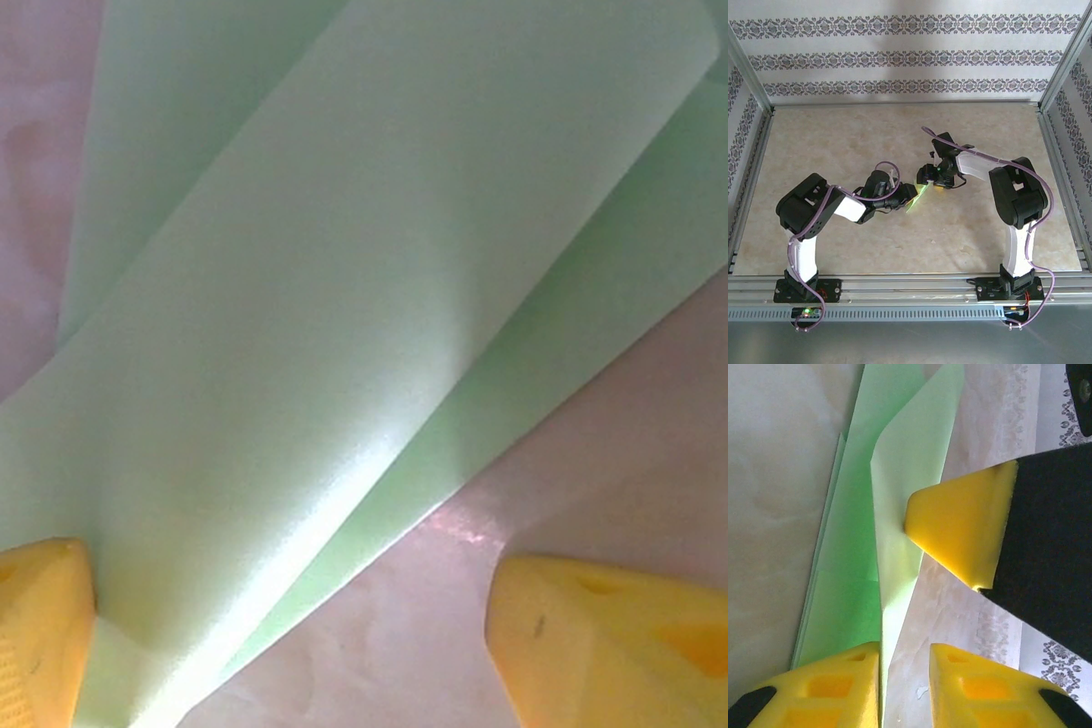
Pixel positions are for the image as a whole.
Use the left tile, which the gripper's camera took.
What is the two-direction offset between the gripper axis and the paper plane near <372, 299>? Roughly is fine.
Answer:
Right: 1 centimetre, up: 4 centimetres.
